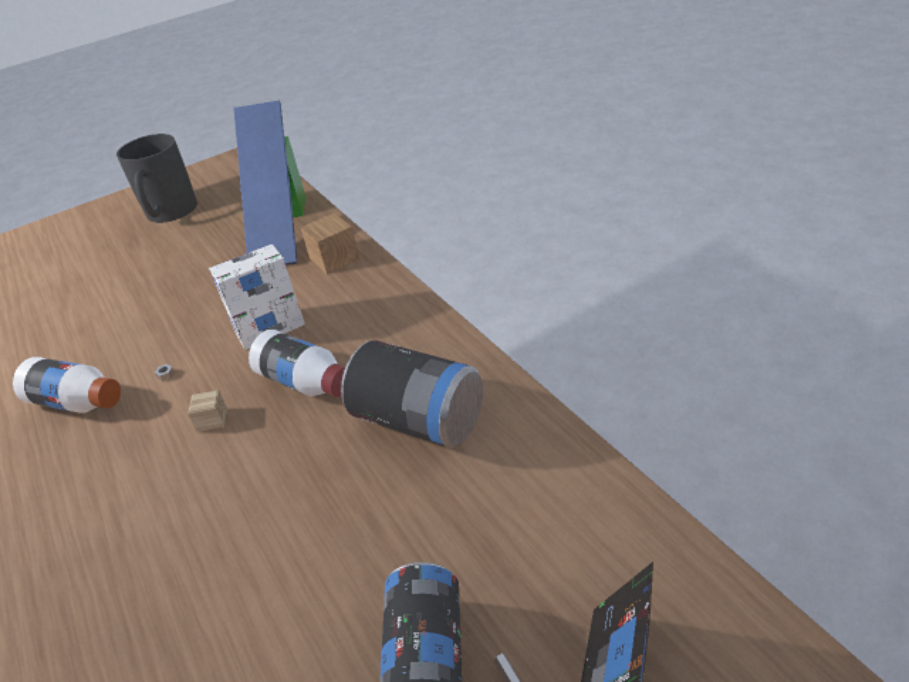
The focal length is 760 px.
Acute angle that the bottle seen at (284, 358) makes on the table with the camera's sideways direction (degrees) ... 34
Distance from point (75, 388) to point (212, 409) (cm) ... 14.9
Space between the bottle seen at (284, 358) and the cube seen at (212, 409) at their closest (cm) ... 4.1
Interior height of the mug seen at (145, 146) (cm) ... 9.2
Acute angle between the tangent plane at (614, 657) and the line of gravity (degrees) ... 29
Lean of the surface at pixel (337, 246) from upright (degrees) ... 0
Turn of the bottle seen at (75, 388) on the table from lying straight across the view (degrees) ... 19
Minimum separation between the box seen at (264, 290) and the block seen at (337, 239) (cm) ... 7.1
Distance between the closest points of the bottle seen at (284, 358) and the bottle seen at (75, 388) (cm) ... 13.6
